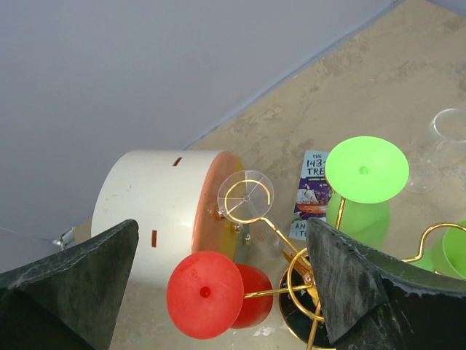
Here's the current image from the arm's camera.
Which direction, left or right from the camera's perspective, does the white cylinder at pixel x=165, y=189 travel if someone pushes it directly away from the disc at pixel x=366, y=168? Answer: Left.
Seen by the camera, which item is not farther left, the white cylinder at pixel x=165, y=189 or the disc? Answer: The disc.
